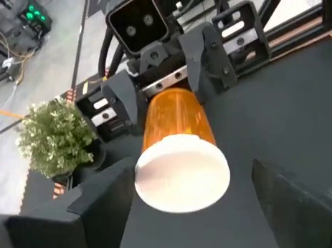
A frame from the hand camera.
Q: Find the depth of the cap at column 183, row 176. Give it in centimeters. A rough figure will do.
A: 11
